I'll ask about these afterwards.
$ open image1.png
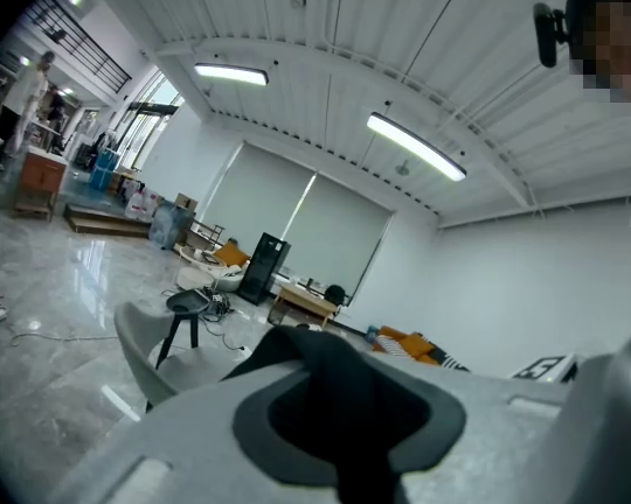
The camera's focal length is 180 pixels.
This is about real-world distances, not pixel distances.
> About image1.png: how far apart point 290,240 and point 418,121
2.77 meters.
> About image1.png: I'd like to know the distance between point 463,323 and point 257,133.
4.82 meters.
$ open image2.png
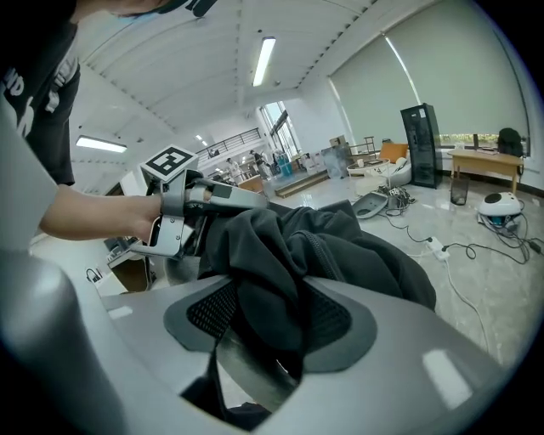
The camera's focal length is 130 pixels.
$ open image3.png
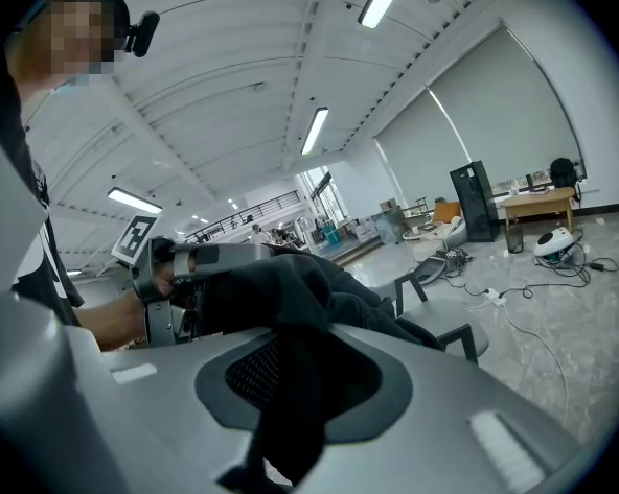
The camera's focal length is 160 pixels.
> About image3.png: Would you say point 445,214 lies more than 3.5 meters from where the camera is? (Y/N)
N.
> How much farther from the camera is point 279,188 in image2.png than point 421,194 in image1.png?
0.74 meters.
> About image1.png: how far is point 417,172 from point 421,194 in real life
0.64 meters.
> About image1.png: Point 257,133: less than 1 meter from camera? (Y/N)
N.
